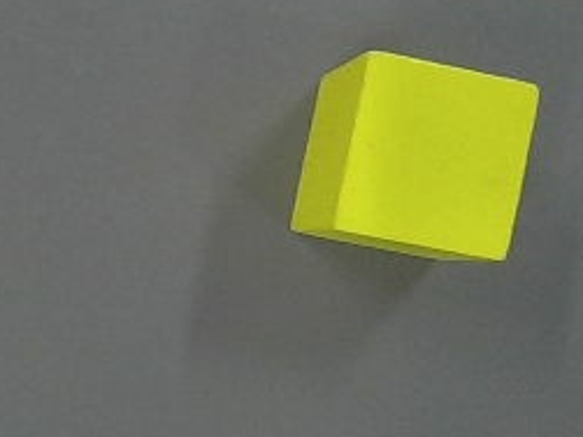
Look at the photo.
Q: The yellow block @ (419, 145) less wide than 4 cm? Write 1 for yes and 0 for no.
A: 0
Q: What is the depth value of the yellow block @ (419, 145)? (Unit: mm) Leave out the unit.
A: 289
